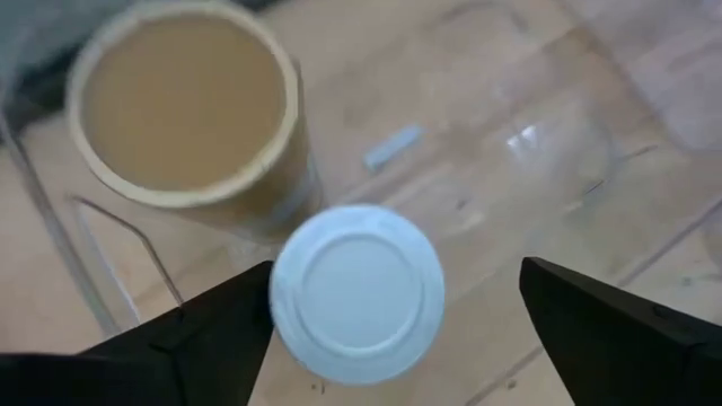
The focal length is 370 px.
The physical width of the white-lidded jar @ column 355, row 290 comes out to 3.8 centimetres.
From the lens, the white-lidded jar @ column 355, row 290 is about 7.9 centimetres away.
